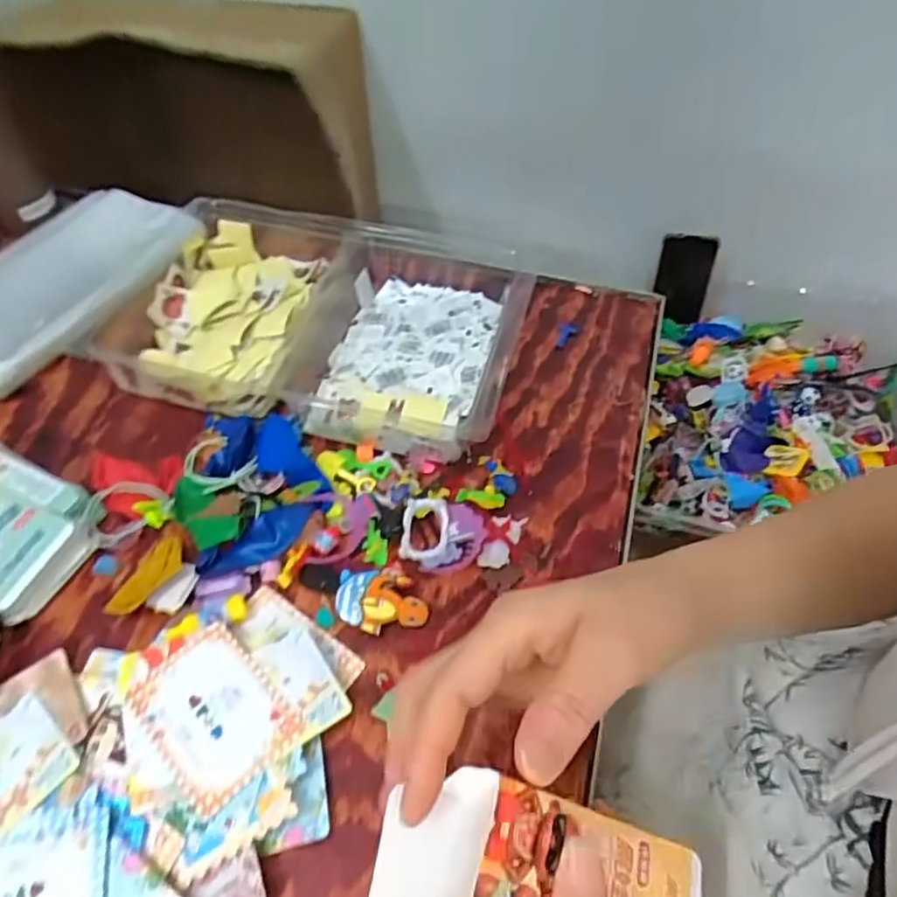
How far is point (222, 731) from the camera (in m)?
0.353
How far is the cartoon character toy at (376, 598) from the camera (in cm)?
40.3
